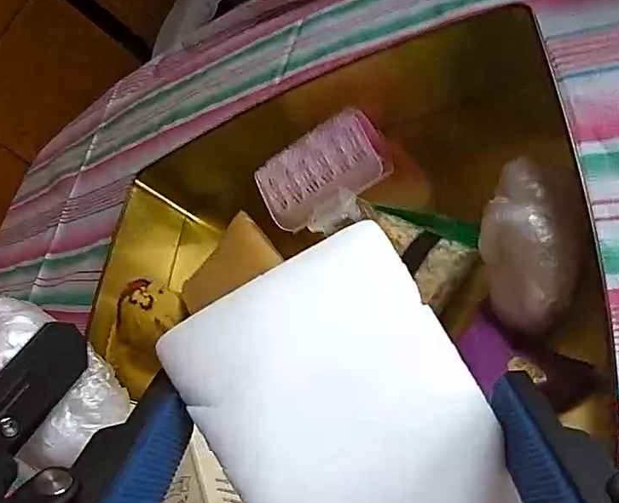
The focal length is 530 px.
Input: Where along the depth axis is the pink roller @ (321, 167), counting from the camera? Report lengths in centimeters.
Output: It's about 25.9 cm away.
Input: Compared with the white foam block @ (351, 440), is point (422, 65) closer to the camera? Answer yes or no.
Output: no
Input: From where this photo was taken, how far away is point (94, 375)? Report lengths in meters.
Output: Around 0.156 m.
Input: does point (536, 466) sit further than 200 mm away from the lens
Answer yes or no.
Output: no
